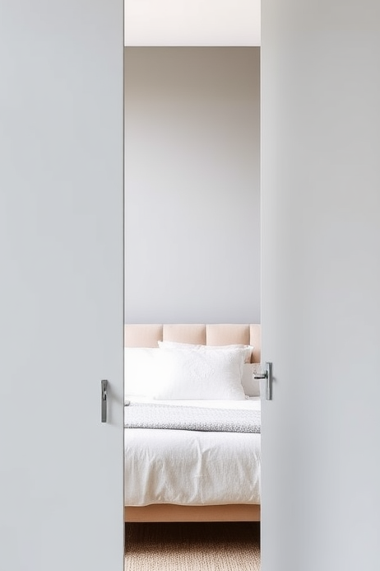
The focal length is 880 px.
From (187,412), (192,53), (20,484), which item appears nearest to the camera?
(20,484)

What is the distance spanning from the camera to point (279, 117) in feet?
9.44

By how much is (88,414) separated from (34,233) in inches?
22.1

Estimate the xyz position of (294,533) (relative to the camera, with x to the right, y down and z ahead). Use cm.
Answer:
(33, 79, 283)

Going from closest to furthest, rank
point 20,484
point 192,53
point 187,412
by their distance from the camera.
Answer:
point 20,484
point 187,412
point 192,53

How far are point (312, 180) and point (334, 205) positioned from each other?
0.37ft

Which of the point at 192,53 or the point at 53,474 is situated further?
the point at 192,53

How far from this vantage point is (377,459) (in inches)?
105

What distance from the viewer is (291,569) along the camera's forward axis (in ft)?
9.32

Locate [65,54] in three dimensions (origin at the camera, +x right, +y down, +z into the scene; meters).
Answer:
(-0.37, -0.68, 2.62)

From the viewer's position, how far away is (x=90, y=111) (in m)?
2.62

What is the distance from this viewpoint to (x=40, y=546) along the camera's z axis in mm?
2614

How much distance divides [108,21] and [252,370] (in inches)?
118

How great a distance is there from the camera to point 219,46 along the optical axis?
18.9ft

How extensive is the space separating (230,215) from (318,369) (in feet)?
10.2

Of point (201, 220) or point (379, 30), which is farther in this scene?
point (201, 220)

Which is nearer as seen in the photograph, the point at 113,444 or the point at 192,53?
the point at 113,444

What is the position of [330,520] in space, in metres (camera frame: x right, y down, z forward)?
(0.43, 0.73, 2.74)

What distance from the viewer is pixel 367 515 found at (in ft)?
8.80

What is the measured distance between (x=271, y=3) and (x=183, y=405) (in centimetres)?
245

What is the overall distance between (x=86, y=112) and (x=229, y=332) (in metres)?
3.10

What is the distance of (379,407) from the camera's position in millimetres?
2663

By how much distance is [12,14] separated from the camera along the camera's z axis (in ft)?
8.57
